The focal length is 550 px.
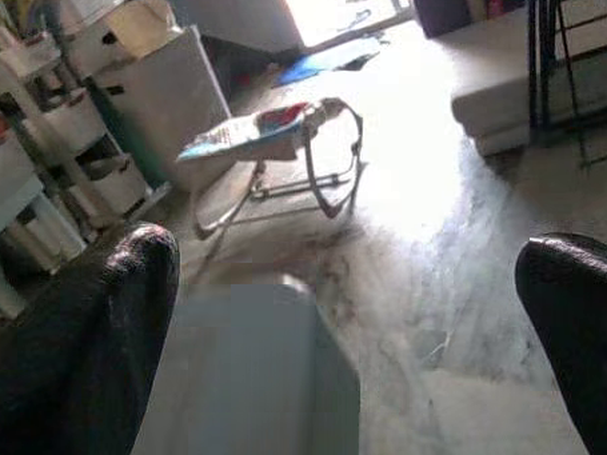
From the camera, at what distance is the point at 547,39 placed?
1.187 m

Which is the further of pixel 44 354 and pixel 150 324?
pixel 150 324

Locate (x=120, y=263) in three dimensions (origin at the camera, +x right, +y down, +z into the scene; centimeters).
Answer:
(-2.6, 0.5, 8.0)

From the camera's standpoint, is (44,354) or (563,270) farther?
(563,270)

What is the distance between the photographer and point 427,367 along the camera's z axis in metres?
1.041

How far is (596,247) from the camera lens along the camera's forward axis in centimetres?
8.5

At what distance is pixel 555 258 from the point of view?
0.090 metres

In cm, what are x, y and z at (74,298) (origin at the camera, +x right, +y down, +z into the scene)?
(-2.9, 0.9, 7.0)

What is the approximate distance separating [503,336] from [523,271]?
3.321ft

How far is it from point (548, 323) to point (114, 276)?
0.235 ft

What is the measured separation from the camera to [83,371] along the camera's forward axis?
0.207 ft

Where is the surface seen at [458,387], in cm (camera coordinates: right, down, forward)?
(28.2, 29.2, 98.1)

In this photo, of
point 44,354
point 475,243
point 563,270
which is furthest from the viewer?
point 475,243

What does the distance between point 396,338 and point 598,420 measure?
108.4 centimetres

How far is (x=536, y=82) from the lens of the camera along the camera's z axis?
1.296m

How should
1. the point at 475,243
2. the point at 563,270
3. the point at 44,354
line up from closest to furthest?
the point at 44,354 < the point at 563,270 < the point at 475,243

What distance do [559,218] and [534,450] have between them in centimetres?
58.5

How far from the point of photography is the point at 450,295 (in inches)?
46.11

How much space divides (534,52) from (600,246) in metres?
1.301

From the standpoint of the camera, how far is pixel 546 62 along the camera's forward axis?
1.240 meters

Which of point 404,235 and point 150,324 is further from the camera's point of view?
point 404,235

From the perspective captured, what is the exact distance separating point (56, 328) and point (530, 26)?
1299mm

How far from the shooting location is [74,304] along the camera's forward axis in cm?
6.9
